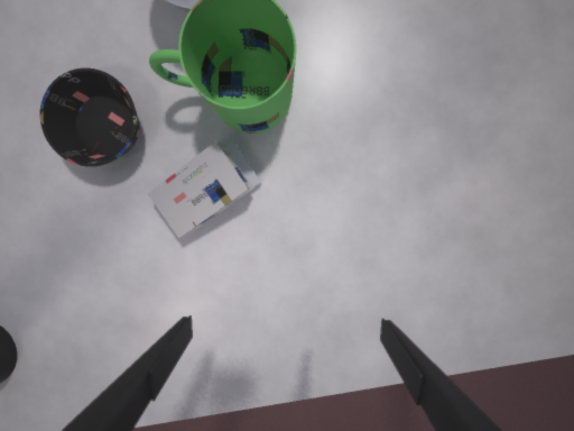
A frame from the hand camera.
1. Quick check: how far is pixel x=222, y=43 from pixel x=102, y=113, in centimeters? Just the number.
16.2
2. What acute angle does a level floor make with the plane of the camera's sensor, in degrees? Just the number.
4
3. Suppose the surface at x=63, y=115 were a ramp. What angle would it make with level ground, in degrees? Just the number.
63
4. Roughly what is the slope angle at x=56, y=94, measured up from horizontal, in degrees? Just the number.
64
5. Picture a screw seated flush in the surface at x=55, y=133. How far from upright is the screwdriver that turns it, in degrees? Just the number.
64
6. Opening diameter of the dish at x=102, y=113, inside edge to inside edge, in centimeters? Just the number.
9.6
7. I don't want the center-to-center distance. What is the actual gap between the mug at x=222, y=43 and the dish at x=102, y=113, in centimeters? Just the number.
4.0
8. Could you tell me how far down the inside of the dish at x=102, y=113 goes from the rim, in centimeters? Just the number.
2.6
